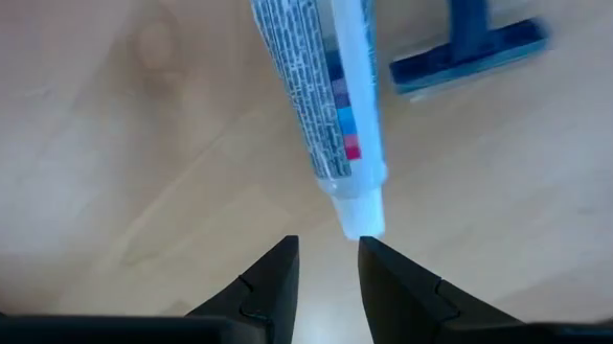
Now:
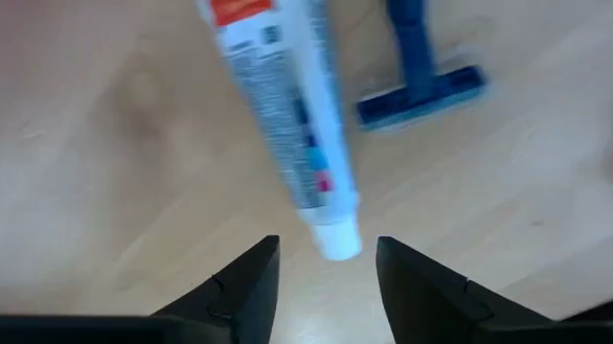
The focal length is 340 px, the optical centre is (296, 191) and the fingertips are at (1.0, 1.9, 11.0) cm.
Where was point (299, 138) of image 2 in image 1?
[328, 96]
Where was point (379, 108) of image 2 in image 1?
[419, 66]
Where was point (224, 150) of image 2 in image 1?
[242, 111]
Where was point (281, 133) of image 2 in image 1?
[308, 90]
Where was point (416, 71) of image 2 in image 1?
[466, 24]
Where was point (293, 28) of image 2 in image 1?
out of view
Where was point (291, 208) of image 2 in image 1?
[312, 177]
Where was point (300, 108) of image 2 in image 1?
[332, 61]
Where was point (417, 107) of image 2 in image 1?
[464, 64]
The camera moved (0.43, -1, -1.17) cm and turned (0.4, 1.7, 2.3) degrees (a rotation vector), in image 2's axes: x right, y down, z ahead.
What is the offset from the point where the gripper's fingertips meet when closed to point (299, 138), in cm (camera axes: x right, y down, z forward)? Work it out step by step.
Same point in image 1: (328, 96)
Lens distortion: small
Without the rotation = (328, 96) rotated by (-0.4, -1.7, -2.3) degrees = (314, 98)
Parallax in y = 98 - 138 = -40 px
Pixels from centre = 98 - 191 = -93 px
Depth = (focal length · move down - pixels from centre · move ahead) / parallax = (340 · (-1) - (-93) · (-1.17)) / (-40) = (-340 - 108.81) / (-40) = -448.81 / (-40) = 11.2 cm
Right of the camera = (x - centre x) · depth / focal length = (299 - 296) · 11.2 / 340 = 0.1 cm
Down from the camera = (y - centre y) · depth / focal length = (138 - 191) · 11.2 / 340 = -1.7 cm
Offset = (right, down, depth) - fingertips = (0.1, -1.7, 11.2) - (1.0, 1.9, 11.0) = (-0.9, -3.6, 0.2) cm
If I closed now, would that point be between the fingertips? no
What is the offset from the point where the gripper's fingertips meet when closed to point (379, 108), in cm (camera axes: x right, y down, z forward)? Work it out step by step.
Same point in image 1: (419, 66)
Lens distortion: small
Without the rotation = (419, 66) rotated by (-0.4, -1.7, -2.3) degrees = (402, 65)
Parallax in y = 65 - 108 = -43 px
Pixels from centre = 65 - 191 = -126 px
Depth = (focal length · move down - pixels from centre · move ahead) / parallax = (340 · (-1) - (-126) · (-1.17)) / (-43) = (-340 - 147.42) / (-43) = -487.42 / (-43) = 11.3 cm
Right of the camera = (x - centre x) · depth / focal length = (379 - 296) · 11.3 / 340 = 2.8 cm
Down from the camera = (y - centre y) · depth / focal length = (108 - 191) · 11.3 / 340 = -2.8 cm
Offset = (right, down, depth) - fingertips = (2.8, -2.8, 11.3) - (1.0, 1.9, 11.0) = (1.8, -4.7, 0.3) cm
If I closed now, would that point be between the fingertips? no
